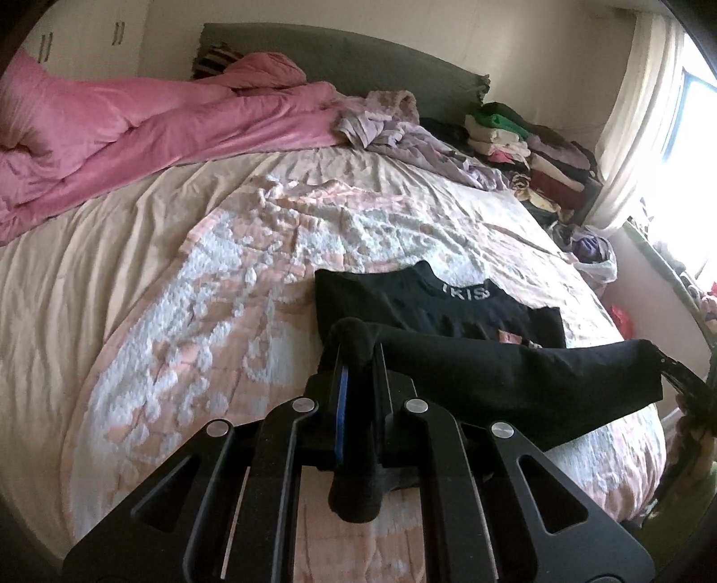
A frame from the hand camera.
The camera sees the surface at x=471, y=306 at a depth of 36.4 cm.
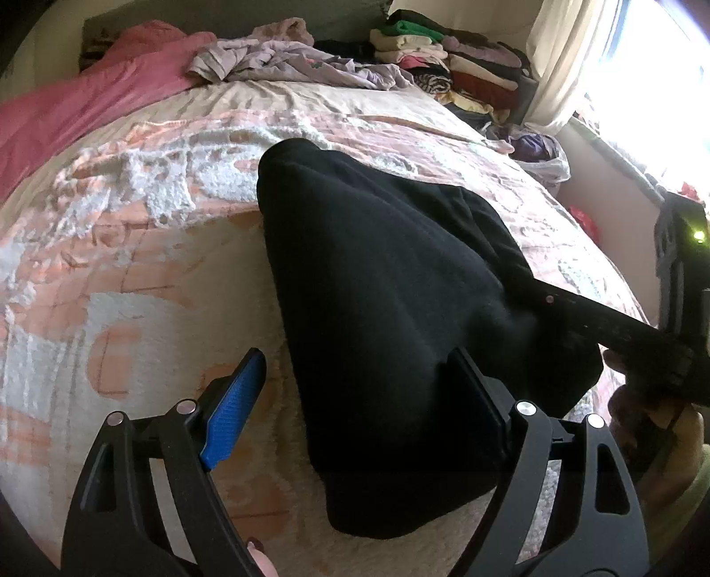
The camera sees the surface at x=498, y=84 at a depth of 114.3 cm.
